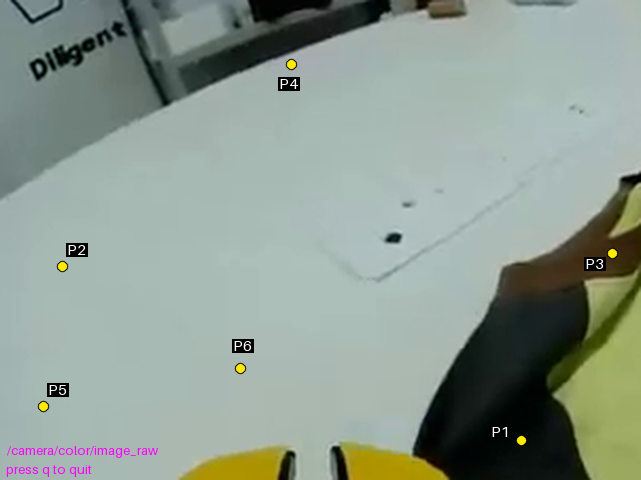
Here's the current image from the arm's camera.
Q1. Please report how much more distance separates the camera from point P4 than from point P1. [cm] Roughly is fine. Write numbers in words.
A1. fifty-eight centimetres

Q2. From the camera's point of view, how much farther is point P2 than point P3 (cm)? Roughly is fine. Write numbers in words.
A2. nineteen centimetres

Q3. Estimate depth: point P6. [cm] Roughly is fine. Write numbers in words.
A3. twenty-one centimetres

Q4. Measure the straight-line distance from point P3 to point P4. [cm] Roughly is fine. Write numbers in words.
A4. sixty-five centimetres

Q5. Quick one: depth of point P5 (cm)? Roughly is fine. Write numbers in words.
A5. twenty-two centimetres

